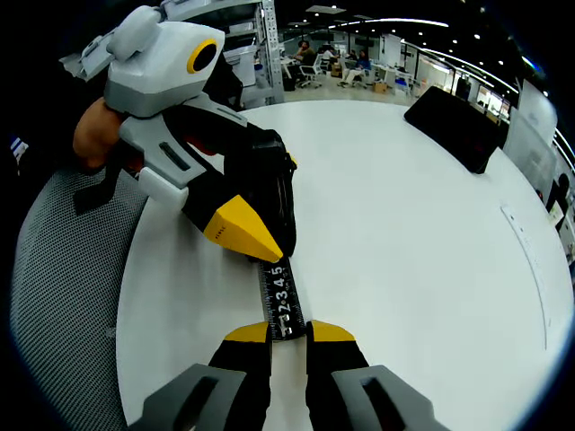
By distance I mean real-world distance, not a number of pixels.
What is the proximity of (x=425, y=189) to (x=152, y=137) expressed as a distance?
0.289 meters

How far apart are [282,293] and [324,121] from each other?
345mm

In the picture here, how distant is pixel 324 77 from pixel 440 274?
4.800m

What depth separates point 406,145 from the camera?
27.1 centimetres

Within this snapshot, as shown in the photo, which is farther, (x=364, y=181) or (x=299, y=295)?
(x=364, y=181)

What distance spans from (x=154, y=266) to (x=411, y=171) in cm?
34.4

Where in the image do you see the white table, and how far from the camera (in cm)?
[387,233], 16.5 cm

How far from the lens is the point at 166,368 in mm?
100

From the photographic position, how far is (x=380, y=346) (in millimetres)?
105

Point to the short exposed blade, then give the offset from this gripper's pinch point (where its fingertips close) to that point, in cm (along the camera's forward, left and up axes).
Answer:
(280, 293), offset (-0.2, 1.0, 1.7)

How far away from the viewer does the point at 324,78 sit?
333.6 centimetres

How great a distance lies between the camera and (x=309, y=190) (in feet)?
0.697

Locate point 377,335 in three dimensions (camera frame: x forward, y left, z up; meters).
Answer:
(0.111, -0.064, -0.078)

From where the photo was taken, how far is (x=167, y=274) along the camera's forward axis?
0.155 m

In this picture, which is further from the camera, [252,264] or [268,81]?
[268,81]

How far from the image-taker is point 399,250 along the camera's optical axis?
0.152 meters

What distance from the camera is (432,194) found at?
0.194 metres

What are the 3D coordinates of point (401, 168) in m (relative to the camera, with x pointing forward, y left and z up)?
(0.228, -0.159, 0.084)

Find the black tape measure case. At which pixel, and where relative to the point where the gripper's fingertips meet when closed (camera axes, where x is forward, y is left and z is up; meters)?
(269, 175), offset (0.004, 0.018, 0.098)

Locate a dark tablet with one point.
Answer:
[454, 130]

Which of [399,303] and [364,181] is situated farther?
[364,181]
